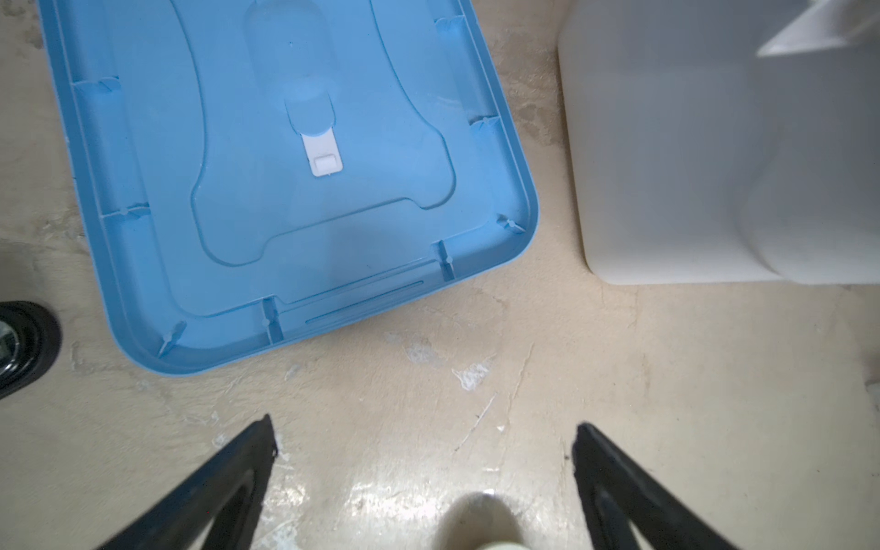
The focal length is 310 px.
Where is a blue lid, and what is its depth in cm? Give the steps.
Location: (285, 190)
Endpoints: (78, 195), (505, 101)
Span in pixels = sqrt((505 - 78)**2 + (195 - 101)**2) = 437 px
Actual span ~ 25.1 cm
Distance from the camera = focal length * actual span / span in pixels = 310 * 25.1 / 437 = 17.8 cm
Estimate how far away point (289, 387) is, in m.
0.17
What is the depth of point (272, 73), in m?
0.19
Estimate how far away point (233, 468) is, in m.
0.07
